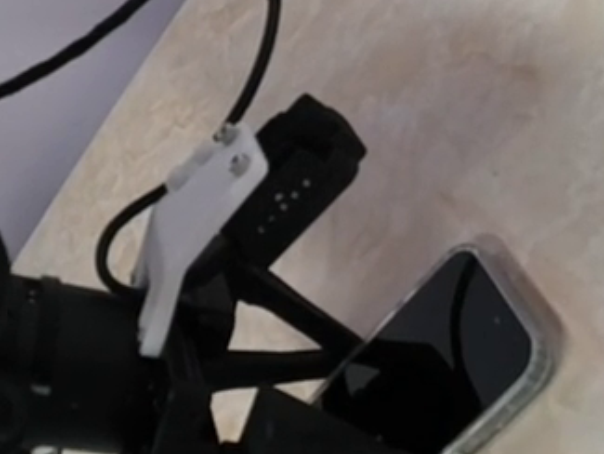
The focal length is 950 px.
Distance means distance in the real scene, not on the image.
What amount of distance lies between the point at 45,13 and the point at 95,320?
51.8cm

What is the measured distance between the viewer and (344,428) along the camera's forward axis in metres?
0.30

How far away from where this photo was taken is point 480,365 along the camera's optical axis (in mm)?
334

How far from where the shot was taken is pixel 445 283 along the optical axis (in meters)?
0.37

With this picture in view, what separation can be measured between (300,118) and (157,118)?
1.374 feet

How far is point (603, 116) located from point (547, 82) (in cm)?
3.9

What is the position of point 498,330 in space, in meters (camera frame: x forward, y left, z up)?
(0.335, -0.071, -0.037)

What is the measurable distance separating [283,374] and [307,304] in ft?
0.11

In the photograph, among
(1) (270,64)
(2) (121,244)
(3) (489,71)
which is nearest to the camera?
(3) (489,71)

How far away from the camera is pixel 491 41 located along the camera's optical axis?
43.0 centimetres

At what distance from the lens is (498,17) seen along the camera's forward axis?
0.43 meters

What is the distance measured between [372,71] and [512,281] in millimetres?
179

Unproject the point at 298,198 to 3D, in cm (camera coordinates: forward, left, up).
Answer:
(29.6, 0.1, 0.9)

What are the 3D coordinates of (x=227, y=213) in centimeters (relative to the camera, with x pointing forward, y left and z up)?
(28.4, 2.2, 0.4)

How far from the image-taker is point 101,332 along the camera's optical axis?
303 millimetres

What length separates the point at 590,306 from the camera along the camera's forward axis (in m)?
0.32

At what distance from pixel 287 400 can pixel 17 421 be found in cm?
8.6

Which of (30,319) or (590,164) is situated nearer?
(30,319)

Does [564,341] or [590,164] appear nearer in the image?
[564,341]

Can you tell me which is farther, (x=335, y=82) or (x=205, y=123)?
(x=205, y=123)

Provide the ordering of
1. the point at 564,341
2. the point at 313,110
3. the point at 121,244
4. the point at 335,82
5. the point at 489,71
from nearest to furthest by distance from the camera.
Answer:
1. the point at 313,110
2. the point at 564,341
3. the point at 489,71
4. the point at 335,82
5. the point at 121,244

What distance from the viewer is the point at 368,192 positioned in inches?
17.74

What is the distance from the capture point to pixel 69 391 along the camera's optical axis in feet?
0.97
